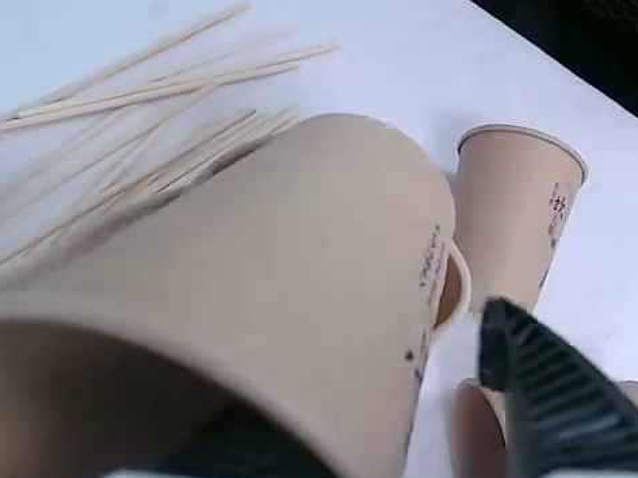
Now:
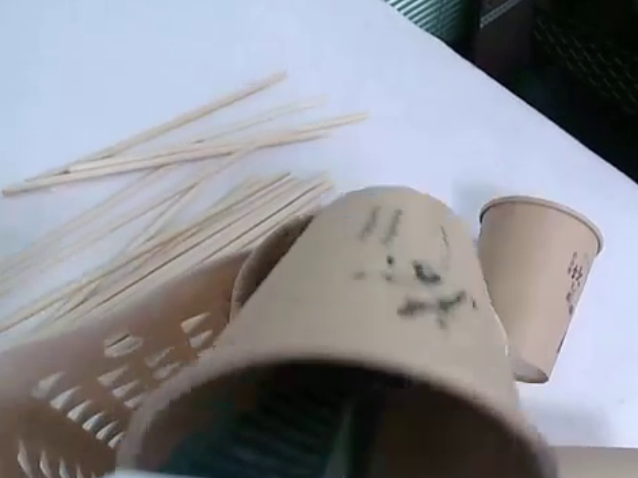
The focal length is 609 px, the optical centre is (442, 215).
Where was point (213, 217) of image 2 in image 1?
[176, 160]
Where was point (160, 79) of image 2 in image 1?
[113, 13]
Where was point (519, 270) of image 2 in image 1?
[497, 204]
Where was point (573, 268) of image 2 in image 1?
[555, 199]
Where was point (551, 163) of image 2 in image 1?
[536, 89]
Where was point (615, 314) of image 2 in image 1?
[603, 246]
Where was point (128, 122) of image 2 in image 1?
[80, 62]
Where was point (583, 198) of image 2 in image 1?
[569, 125]
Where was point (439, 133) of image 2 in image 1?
[416, 61]
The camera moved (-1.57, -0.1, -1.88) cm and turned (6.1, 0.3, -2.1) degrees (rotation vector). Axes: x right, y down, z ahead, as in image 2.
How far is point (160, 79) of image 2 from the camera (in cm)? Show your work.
In image 1: (113, 13)
Lens distortion: small
With the camera's turn undone = (113, 13) rotated by (-6.1, -0.3, 2.1) degrees = (125, 71)
Parallax in x = 125 - 160 = -35 px
Pixels from centre = 125 - 442 = -317 px
Depth = (focal length * move right - pixels from centre * move ahead) / parallax = (609 * (-1.57) - (-317) * (-1.88)) / (-35) = (-956.13 - 595.96) / (-35) = -1552.09 / (-35) = 44.3 cm
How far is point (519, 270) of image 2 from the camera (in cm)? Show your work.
In image 1: (497, 204)
Lens distortion: small
With the camera's turn undone = (497, 204) rotated by (-6.1, -0.3, 2.1) degrees = (493, 271)
Parallax in x = 493 - 519 = -26 px
Pixels from centre = 493 - 442 = 51 px
Depth = (focal length * move right - pixels from centre * move ahead) / parallax = (609 * (-1.57) - 51 * (-1.88)) / (-26) = (-956.13 - (-95.88)) / (-26) = -860.25 / (-26) = 33.1 cm
